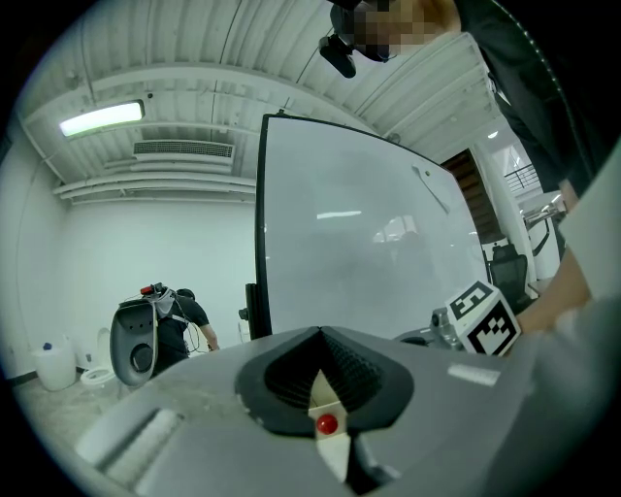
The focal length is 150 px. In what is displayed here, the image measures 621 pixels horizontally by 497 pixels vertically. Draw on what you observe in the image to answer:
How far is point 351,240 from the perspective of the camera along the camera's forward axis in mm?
347

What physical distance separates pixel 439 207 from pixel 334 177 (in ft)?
1.667

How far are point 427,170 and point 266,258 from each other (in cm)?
84.1

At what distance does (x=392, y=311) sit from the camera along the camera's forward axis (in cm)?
33.0

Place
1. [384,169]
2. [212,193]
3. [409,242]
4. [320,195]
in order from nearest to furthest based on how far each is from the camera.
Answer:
[320,195], [409,242], [384,169], [212,193]

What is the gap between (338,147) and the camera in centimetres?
42.8

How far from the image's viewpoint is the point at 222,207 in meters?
2.087

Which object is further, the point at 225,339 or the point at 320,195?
the point at 225,339

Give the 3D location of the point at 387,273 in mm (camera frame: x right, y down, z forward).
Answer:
(195, 61, 352)

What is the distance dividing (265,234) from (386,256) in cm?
30.7

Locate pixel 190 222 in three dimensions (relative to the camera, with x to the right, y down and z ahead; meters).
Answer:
(-1.869, -0.415, 1.853)

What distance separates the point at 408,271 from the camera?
14.72 inches

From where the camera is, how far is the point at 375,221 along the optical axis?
382 mm

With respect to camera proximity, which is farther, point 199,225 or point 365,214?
point 199,225

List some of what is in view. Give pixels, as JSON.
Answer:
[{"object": "red cap", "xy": [328, 425]}]

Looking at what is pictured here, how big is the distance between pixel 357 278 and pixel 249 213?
2342mm

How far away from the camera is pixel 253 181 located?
1.826 metres

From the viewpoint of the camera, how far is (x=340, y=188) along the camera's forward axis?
379 millimetres
